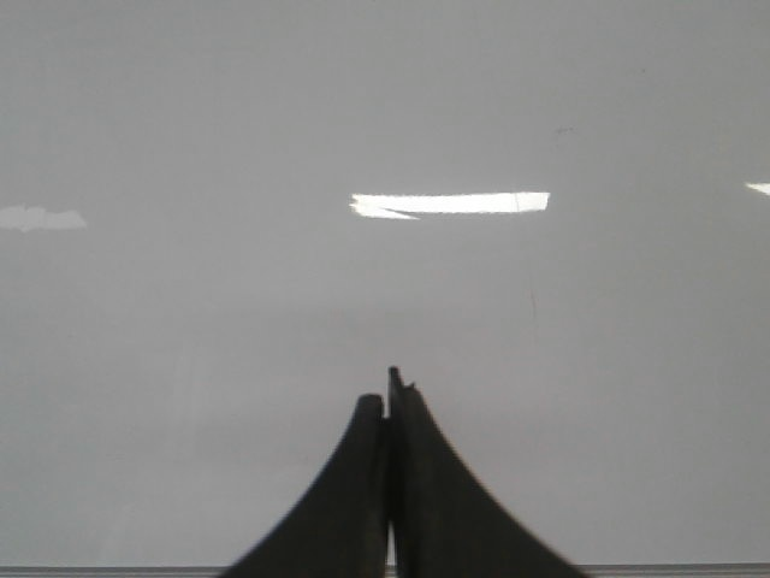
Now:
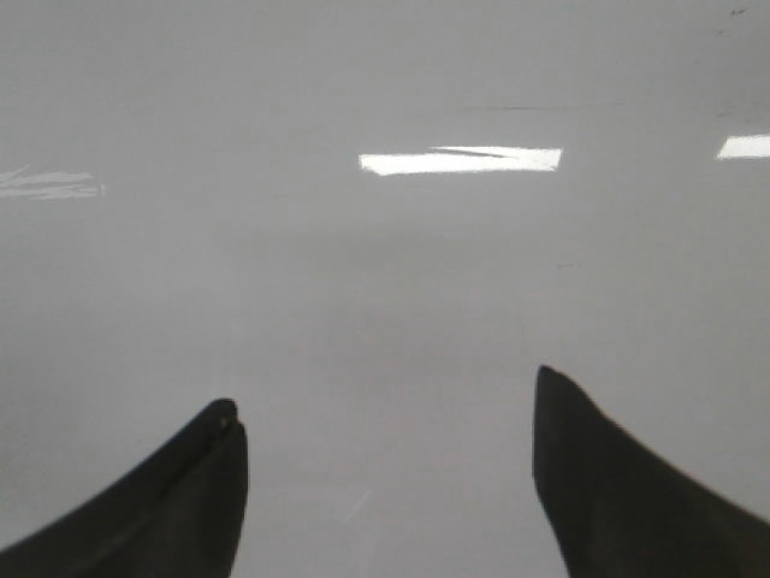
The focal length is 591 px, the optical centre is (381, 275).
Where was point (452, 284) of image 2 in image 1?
[438, 152]
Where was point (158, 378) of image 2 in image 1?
[96, 260]
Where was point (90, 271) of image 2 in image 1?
[25, 132]
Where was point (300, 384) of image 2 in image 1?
[261, 269]
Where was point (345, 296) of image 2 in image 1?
[316, 165]
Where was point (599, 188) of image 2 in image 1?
[603, 42]
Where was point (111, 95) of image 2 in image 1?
out of view
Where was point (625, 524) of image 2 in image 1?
on the gripper
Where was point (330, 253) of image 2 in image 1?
[299, 115]
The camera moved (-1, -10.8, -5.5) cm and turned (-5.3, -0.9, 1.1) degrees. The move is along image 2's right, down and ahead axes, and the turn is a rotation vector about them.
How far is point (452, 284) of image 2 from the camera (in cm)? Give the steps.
In image 1: (438, 152)
Lens distortion: small
Corrected for the turn = (438, 152) rotated by (5.3, 0.9, -1.1) degrees = (446, 92)
Disparity in y = 92 - 284 = -192 px
Pixels from centre = 92 - 275 = -183 px
Depth = (focal length * move down - pixels from centre * move ahead) / disparity = (591 * (-10.8) - (-183) * (-5.5)) / (-192) = (-6382.8 - 1006.5) / (-192) = -7389.3 / (-192) = 38.5 cm
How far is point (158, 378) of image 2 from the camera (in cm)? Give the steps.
In image 1: (96, 260)
Lens distortion: small
Corrected for the turn = (96, 260) rotated by (5.3, 0.9, -1.1) degrees = (105, 211)
Disparity in y = 211 - 378 = -167 px
Pixels from centre = 211 - 275 = -64 px
Depth = (focal length * move down - pixels from centre * move ahead) / disparity = (591 * (-10.8) - (-64) * (-5.5)) / (-167) = (-6382.8 - 352) / (-167) = -6734.8 / (-167) = 40.3 cm
